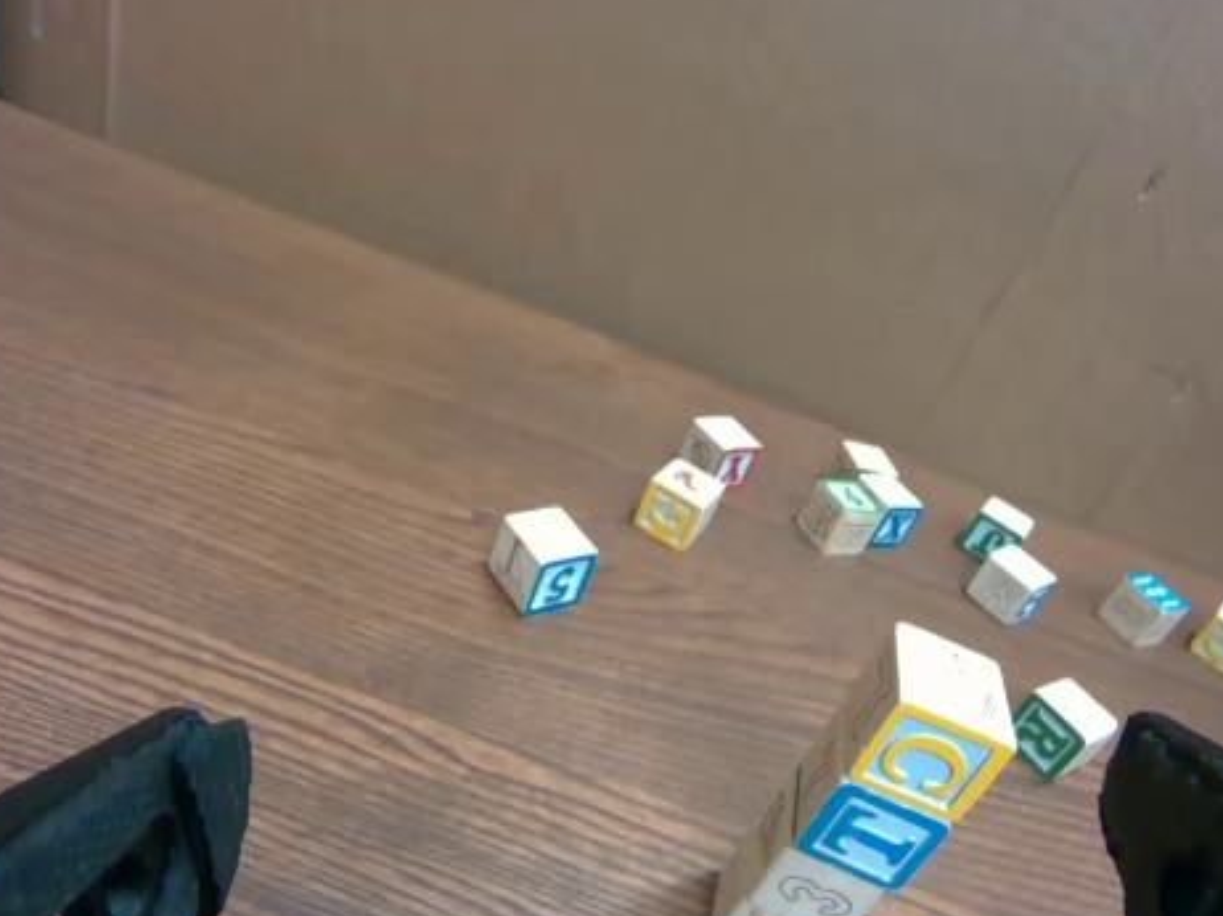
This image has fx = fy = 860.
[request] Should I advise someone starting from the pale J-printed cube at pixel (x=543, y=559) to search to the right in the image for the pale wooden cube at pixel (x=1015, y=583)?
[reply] Yes.
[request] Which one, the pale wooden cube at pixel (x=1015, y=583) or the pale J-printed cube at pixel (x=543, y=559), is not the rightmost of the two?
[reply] The pale J-printed cube.
